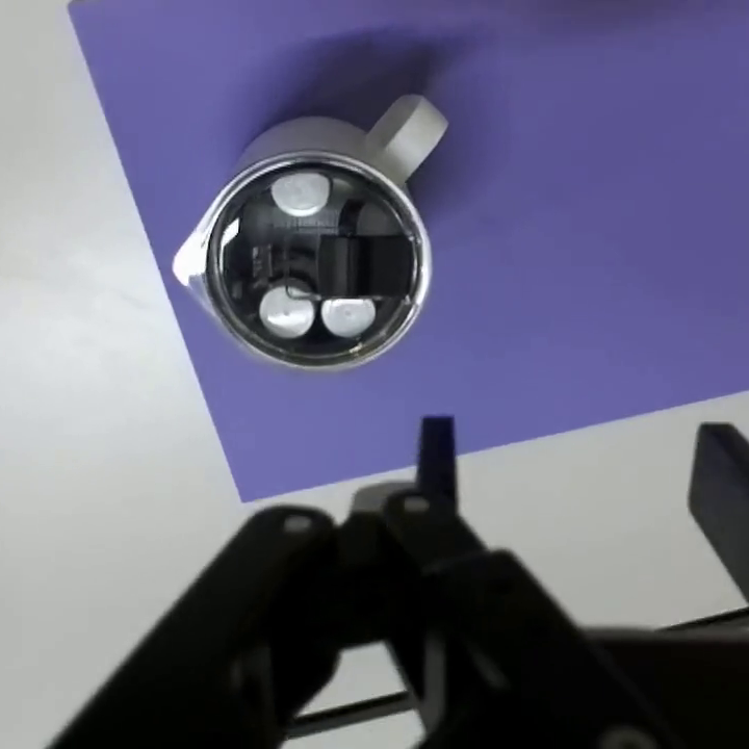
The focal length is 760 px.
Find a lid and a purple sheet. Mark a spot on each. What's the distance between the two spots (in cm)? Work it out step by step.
Lid: pixel (315, 251), depth ≈ 29.2 cm
Purple sheet: pixel (607, 183), depth ≈ 38.6 cm
Difference across the image ≈ 14.1 cm
Depth difference = 38.6 − 29.2 = 9.4 cm
Distance = √(difference across the image² + depth difference²) = √(14.1² + 9.4²) = 16.9 cm
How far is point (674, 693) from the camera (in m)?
0.09
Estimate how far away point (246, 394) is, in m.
0.41
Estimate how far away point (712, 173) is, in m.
0.39
